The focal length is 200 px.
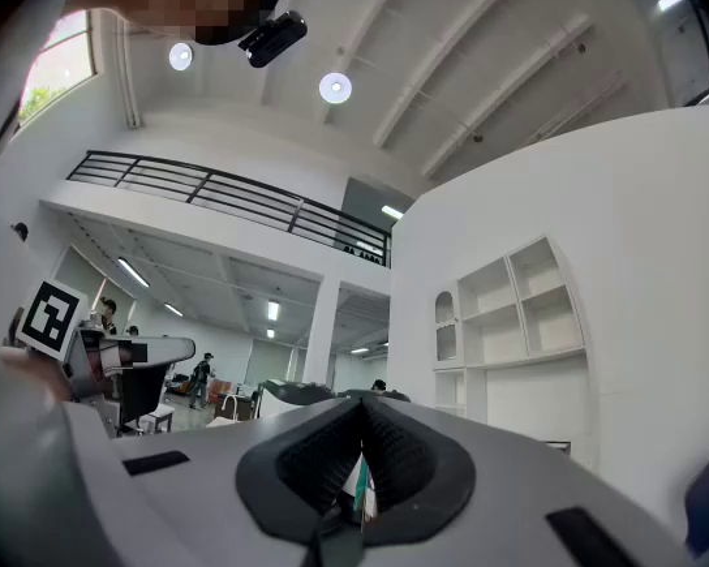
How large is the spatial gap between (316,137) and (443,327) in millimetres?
4497

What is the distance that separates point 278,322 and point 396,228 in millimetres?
3757

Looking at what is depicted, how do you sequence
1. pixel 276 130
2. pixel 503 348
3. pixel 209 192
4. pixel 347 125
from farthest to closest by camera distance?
1. pixel 347 125
2. pixel 276 130
3. pixel 209 192
4. pixel 503 348

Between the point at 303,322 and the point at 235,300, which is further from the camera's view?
the point at 303,322

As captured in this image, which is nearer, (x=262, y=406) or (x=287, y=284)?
(x=262, y=406)

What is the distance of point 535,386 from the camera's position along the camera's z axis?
0.78m

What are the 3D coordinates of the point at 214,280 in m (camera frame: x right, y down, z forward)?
(-2.439, -0.079, 3.061)

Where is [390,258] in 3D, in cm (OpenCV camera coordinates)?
(55.8, -39.2, 304.1)

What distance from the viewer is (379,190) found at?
4120mm

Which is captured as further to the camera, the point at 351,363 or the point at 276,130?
the point at 351,363

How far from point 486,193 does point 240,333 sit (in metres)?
7.48

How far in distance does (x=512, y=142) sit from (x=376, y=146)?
3.31 m

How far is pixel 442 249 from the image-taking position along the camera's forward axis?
6.318 feet

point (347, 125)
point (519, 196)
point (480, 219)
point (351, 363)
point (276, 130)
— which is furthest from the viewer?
point (351, 363)

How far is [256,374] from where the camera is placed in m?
5.93

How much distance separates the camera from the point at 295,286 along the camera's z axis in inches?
126.50

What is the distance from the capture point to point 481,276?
4.039ft

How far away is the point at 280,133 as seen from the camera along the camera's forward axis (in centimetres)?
347.1

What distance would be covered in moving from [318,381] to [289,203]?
2466 millimetres

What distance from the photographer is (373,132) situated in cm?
406.5

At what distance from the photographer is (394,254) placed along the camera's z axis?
9.606 feet

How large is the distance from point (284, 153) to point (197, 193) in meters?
1.82

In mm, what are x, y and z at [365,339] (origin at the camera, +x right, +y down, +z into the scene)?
(316, 1632, 5566)
